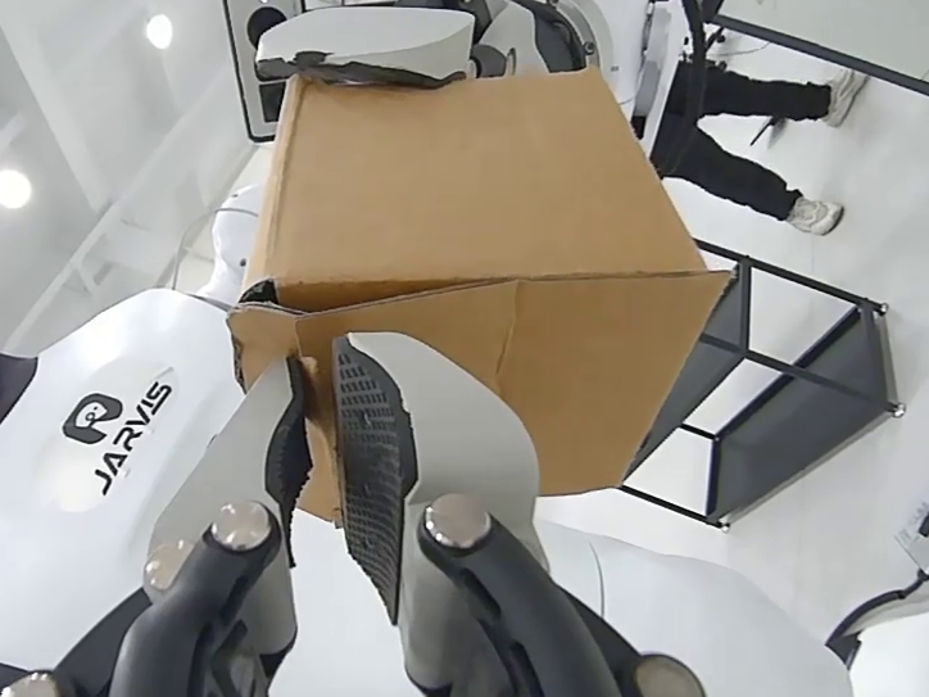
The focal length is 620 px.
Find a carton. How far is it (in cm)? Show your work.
Pixel: (499, 221)
Edge pixels: (242, 301), (724, 286)
Size in the image = √((724 − 242)² + (301 − 286)²) = 482 px
True size ≈ 11.3 cm
Distance = focal length × true size ÷ size in the image = 620 × 11.3 ÷ 482 = 14.5 cm
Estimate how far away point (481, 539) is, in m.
0.084
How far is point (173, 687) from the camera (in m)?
0.069
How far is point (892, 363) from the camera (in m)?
1.544
